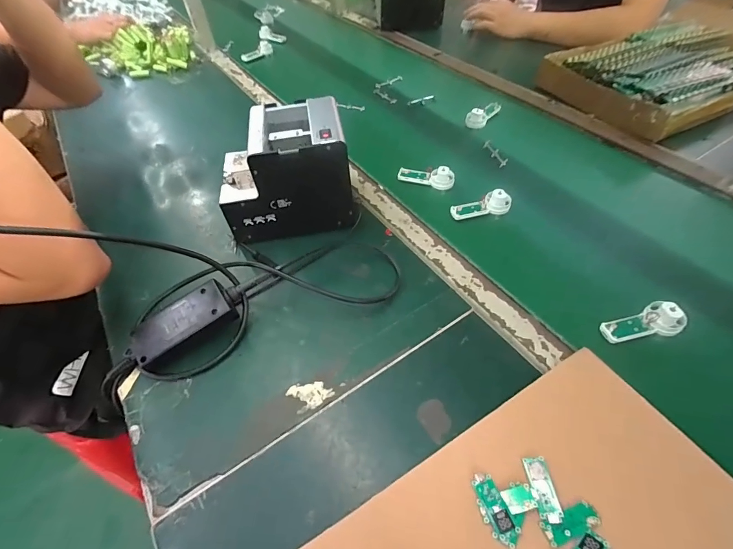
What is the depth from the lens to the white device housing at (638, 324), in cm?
42.9
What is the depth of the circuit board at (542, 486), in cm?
33.2
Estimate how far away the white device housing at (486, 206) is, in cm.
57.7
